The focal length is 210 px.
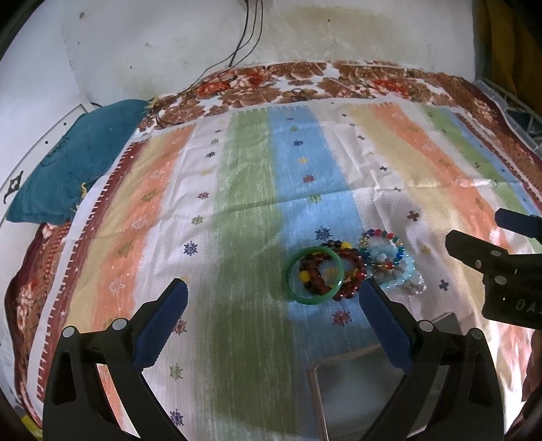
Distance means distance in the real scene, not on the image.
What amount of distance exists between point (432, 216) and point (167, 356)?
41.8 cm

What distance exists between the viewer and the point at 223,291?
0.25 m

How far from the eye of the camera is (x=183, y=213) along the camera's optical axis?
0.34 m

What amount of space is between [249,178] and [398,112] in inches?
19.99

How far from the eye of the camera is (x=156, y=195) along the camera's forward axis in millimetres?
388

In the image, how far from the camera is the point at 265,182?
36.5 cm

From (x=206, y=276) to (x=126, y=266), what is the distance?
0.501 feet

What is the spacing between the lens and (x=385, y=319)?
76 mm

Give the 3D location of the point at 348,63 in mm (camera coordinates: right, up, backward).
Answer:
(318, 650, -660)

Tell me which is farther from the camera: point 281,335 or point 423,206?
point 423,206

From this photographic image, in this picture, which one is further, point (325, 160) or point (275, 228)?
point (325, 160)

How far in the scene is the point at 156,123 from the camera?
647 mm

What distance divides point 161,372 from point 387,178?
44.0 cm

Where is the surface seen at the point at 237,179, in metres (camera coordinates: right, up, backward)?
(-0.060, 0.075, -0.380)

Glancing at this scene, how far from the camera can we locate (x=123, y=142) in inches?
22.96

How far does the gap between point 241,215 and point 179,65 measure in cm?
81.3

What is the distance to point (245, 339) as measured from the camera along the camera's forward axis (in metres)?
0.20

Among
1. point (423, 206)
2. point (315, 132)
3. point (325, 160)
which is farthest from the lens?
point (315, 132)

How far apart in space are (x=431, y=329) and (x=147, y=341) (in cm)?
11.1

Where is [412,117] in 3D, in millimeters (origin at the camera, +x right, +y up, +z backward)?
(426, 313, -480)

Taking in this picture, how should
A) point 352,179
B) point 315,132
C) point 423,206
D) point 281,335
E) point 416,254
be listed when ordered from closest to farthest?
point 281,335
point 416,254
point 423,206
point 352,179
point 315,132

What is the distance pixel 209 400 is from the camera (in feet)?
0.51

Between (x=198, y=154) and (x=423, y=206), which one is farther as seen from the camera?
(x=198, y=154)
